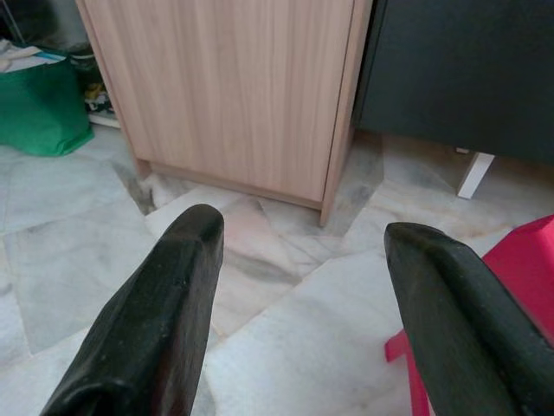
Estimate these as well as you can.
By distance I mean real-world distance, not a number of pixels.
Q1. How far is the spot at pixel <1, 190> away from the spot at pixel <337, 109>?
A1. roughly 97.8 cm

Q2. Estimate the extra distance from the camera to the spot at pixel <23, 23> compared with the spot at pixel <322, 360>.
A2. roughly 40.5 cm

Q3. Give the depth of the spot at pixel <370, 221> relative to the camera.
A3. roughly 96.9 cm

